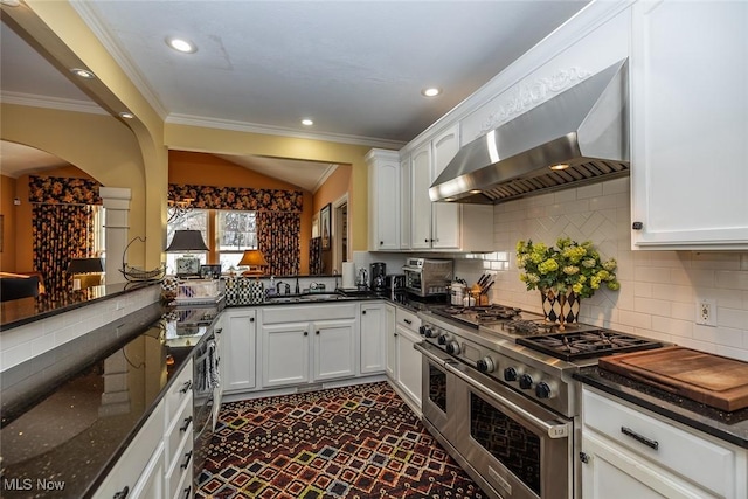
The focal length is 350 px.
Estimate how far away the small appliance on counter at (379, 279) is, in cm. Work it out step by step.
Opposite edges: (378, 261), (378, 293)
True span ≈ 36.2 cm
Apparent span = 293 − 261 = 32 px
Distance from the camera = focal length × true span ÷ apparent span = 350 × 36.2 ÷ 32 = 395.9 cm
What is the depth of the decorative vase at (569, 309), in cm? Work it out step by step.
Opposite edges: (565, 292), (565, 328)
True span ≈ 21.4 cm
Apparent span = 328 − 292 = 36 px
Distance from the camera = focal length × true span ÷ apparent span = 350 × 21.4 ÷ 36 = 208.1 cm
